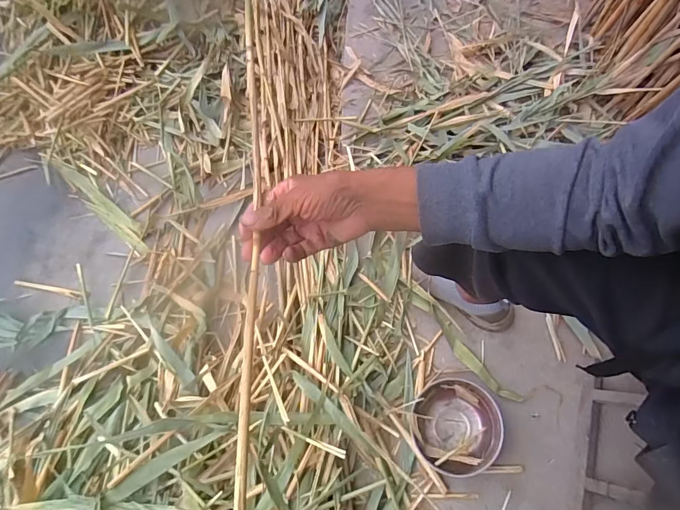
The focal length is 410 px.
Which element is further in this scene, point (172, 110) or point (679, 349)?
point (172, 110)

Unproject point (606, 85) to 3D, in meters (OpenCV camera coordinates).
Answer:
(0.643, -0.408, 0.953)

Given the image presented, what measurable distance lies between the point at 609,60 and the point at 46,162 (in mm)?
1533

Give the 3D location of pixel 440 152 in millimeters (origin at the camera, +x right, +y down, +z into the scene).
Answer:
(242, -244, 974)

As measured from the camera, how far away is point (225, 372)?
0.892 metres

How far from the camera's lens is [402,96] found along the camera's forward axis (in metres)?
1.118

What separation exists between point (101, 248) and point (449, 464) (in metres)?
0.962

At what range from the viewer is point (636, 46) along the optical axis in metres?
0.946

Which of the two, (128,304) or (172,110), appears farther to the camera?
(172,110)

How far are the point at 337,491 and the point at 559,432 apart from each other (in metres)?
0.431

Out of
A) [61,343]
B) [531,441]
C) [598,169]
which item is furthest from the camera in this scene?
[61,343]

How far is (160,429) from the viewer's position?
2.291ft

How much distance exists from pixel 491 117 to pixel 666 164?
74.5cm

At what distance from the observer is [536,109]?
96.2cm

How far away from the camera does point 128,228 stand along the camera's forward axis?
1.099 m

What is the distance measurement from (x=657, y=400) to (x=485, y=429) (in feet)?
1.321

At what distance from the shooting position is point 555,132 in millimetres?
970

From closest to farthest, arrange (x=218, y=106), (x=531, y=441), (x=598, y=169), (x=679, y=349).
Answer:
(x=598, y=169)
(x=679, y=349)
(x=531, y=441)
(x=218, y=106)

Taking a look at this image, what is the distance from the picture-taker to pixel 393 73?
1158mm

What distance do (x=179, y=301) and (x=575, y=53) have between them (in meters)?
1.201

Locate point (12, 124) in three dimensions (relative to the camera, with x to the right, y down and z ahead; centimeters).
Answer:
(-91.2, -36.7, 124.1)

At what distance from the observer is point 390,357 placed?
2.738ft

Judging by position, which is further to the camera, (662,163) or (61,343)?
(61,343)
